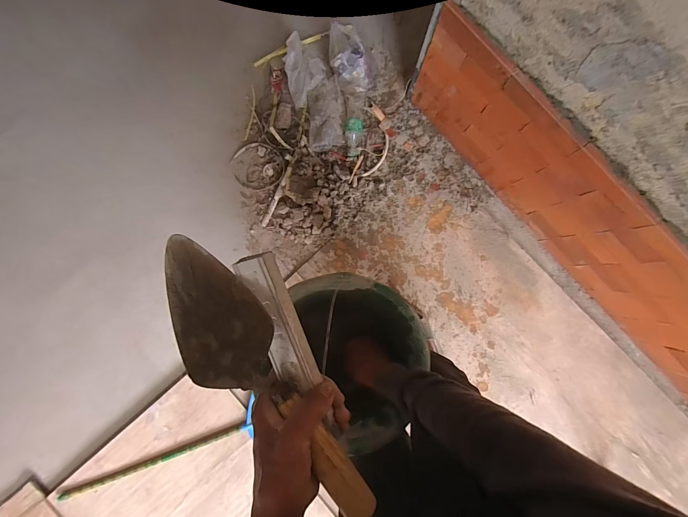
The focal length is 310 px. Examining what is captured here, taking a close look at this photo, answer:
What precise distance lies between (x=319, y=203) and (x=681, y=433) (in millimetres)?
1443

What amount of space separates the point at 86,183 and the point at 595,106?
62.26 inches

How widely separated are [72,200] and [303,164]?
0.893m

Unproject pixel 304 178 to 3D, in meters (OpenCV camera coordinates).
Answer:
(-0.139, -0.277, 1.092)

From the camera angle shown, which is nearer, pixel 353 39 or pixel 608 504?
pixel 608 504

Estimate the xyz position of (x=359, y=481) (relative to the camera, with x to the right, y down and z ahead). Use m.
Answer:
(0.014, 0.205, 0.289)

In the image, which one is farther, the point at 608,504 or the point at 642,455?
the point at 642,455

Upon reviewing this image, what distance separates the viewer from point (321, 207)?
3.548 feet

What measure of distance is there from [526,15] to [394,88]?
0.569 metres

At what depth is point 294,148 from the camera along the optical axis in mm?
1122

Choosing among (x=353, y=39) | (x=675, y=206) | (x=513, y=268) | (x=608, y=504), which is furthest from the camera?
(x=513, y=268)

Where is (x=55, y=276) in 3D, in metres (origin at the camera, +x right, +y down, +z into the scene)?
(-1.069, 0.068, 1.160)

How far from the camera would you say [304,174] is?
1.092 meters

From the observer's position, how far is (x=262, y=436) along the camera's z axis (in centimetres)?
28.0

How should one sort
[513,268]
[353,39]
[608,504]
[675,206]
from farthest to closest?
[513,268] → [353,39] → [675,206] → [608,504]

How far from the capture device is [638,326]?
99.4 cm

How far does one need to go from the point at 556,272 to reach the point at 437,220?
0.454 metres

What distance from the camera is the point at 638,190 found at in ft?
2.263

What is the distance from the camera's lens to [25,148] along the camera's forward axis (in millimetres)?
1120

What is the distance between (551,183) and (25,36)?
6.202 feet

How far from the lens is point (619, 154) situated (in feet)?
2.212

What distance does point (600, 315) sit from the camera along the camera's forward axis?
107.6 centimetres
